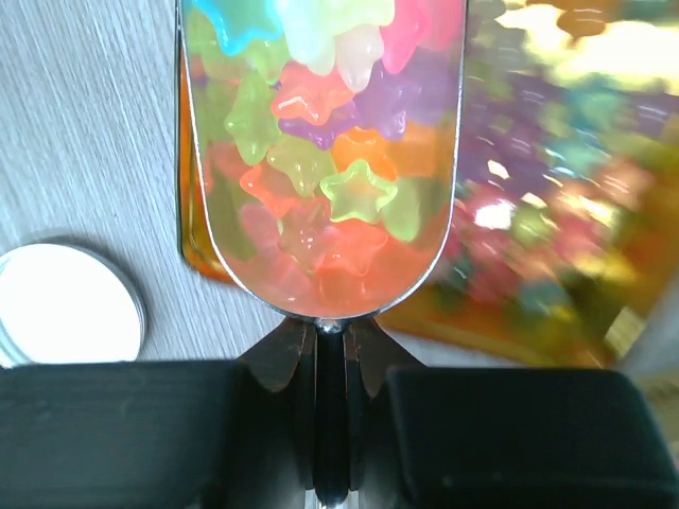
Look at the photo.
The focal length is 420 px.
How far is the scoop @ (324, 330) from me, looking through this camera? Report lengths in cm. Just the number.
10.3
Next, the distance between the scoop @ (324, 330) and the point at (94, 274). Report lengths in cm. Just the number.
17.0
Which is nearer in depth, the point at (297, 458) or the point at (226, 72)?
point at (297, 458)
